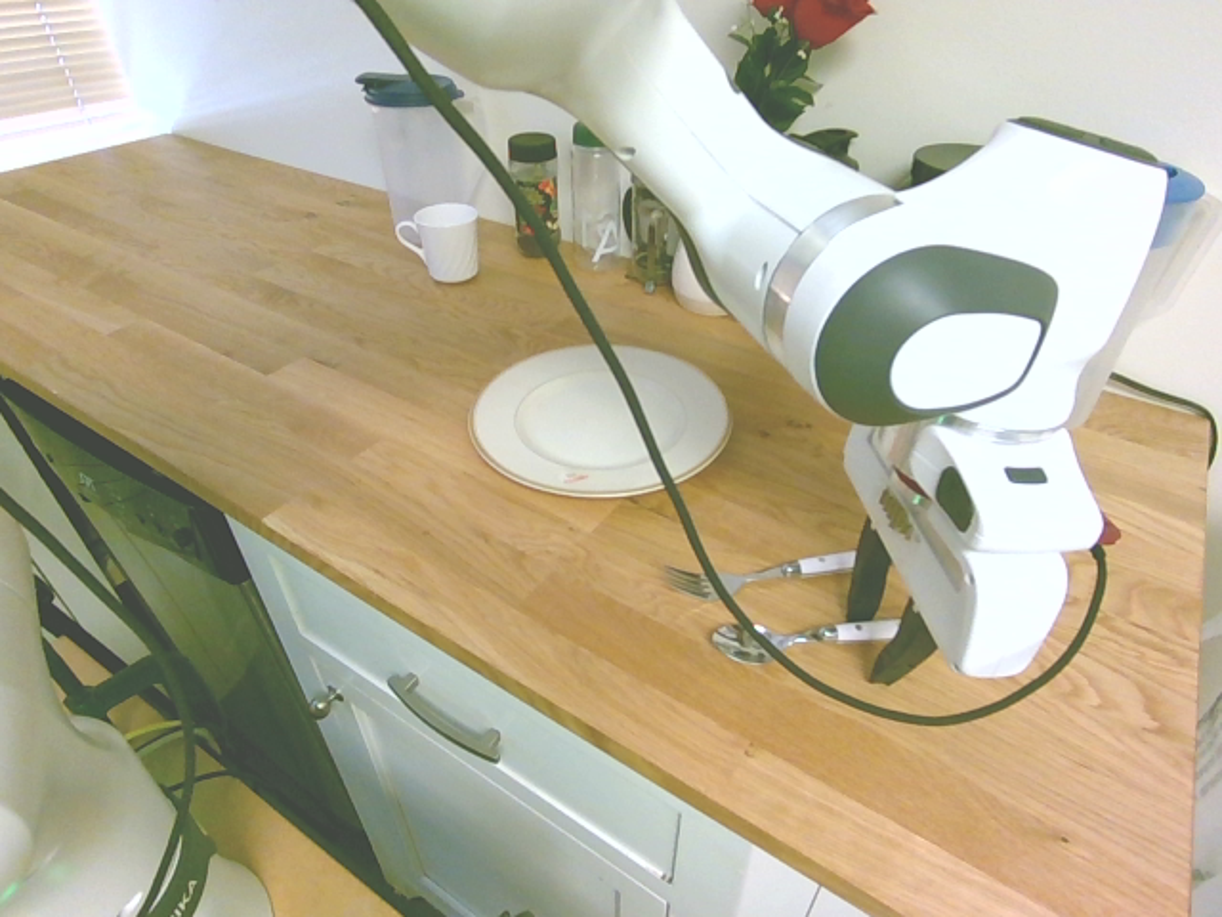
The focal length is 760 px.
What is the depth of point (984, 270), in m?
0.297
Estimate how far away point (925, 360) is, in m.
0.306
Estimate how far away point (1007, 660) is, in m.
0.384
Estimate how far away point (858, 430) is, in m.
0.522
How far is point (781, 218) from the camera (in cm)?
34.8
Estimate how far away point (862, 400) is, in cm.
31.8
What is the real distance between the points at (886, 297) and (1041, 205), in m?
0.080
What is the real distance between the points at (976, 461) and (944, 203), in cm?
13.1
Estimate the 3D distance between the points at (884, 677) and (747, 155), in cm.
33.4
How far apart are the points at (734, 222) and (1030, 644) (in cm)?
25.8
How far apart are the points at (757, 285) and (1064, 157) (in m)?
0.131
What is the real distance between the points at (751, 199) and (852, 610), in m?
0.313
